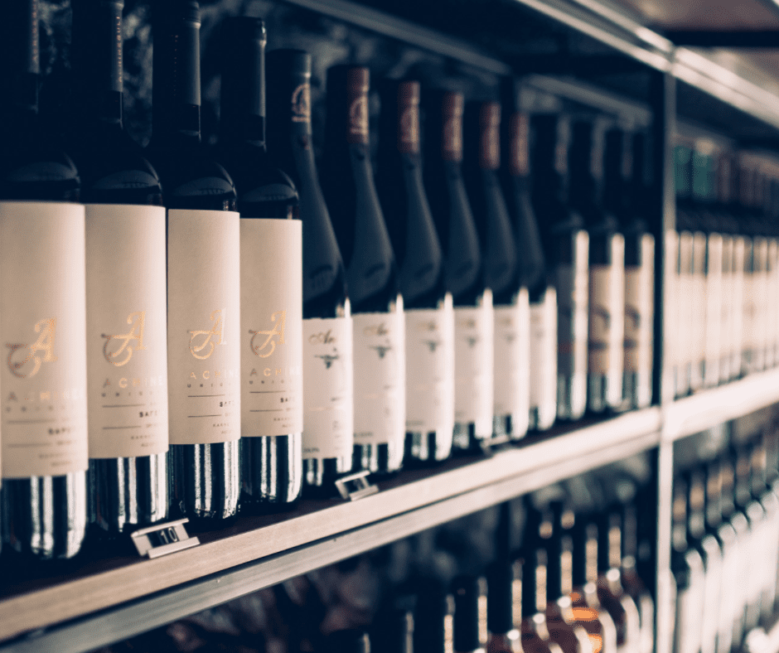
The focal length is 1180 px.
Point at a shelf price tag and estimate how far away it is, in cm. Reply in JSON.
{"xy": [163, 539], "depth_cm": 64.2}
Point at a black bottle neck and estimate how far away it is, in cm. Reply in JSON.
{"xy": [242, 82], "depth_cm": 72.7}
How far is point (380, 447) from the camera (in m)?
0.867
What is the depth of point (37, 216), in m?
0.595
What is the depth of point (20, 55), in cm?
61.0
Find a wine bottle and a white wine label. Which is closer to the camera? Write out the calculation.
Wine bottle: pixel (264, 276), depth: about 72.4 cm
White wine label: pixel (126, 331), depth: about 63.8 cm
Compare the depths: 63.8 < 72.4
Closer: white wine label
